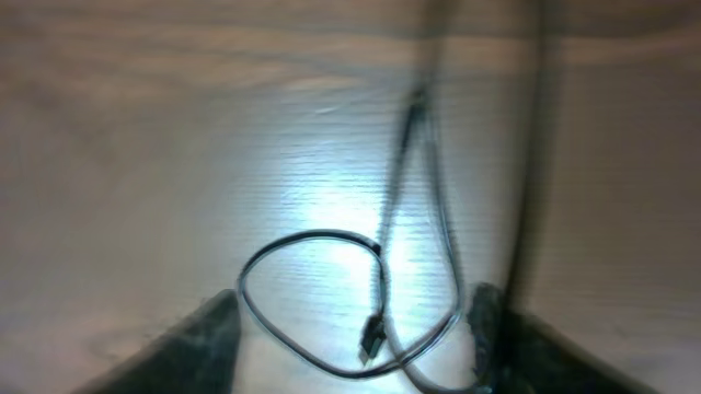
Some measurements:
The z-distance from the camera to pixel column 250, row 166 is 8.3 inches.
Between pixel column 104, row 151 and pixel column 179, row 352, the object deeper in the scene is pixel column 104, row 151.
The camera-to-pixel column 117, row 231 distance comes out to 9.8 inches.
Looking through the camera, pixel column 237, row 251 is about 9.5 inches away.
